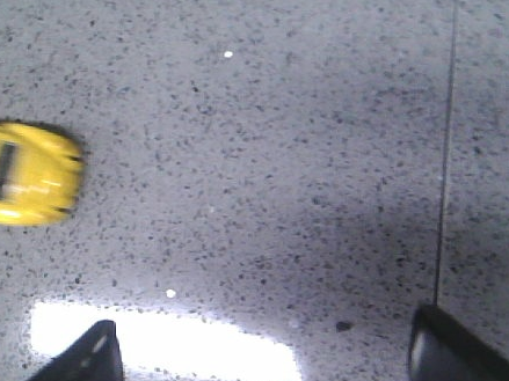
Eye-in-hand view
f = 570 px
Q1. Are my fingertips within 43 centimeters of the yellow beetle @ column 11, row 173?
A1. Yep

